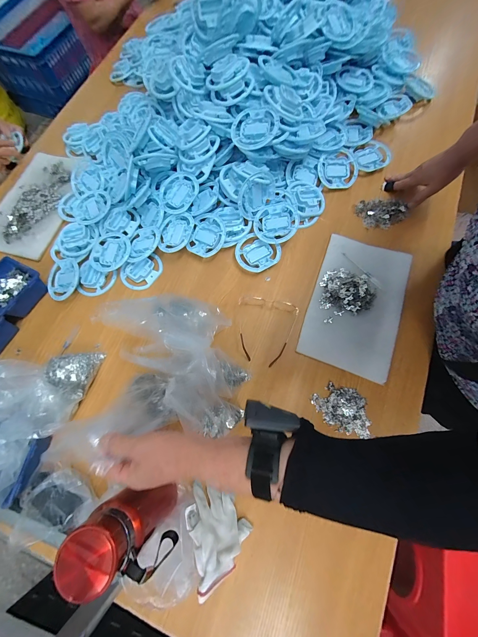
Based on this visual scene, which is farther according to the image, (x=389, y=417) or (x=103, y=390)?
(x=103, y=390)

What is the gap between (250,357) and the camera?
54.1 centimetres

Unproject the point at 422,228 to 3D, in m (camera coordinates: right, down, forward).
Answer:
(0.454, -0.222, 0.616)

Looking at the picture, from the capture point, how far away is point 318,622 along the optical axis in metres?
0.413

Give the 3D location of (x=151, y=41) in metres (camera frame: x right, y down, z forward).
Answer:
(-0.236, -0.751, 0.674)

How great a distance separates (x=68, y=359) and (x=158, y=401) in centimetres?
23.4

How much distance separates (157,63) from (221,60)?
7.18 inches

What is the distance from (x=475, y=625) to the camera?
62.3 cm

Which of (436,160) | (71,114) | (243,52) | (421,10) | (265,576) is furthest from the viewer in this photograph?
(421,10)

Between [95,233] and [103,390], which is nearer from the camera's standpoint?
[103,390]

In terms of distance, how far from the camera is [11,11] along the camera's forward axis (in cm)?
137.6

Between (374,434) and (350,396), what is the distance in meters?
0.079

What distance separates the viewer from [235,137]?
56.5 centimetres

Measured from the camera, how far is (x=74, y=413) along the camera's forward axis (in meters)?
0.511

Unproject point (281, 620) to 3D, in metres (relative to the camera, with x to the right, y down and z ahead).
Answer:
(0.070, 0.502, 0.414)

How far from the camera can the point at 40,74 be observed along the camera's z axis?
1541 mm

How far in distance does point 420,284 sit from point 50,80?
2372 millimetres

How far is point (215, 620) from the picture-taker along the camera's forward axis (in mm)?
419

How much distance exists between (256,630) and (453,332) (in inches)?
23.15

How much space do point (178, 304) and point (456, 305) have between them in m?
0.508

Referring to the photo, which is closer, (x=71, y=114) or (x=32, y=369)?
(x=32, y=369)

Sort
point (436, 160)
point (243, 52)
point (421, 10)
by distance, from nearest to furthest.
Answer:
point (436, 160) → point (243, 52) → point (421, 10)

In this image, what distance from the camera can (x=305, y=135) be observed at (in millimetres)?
603
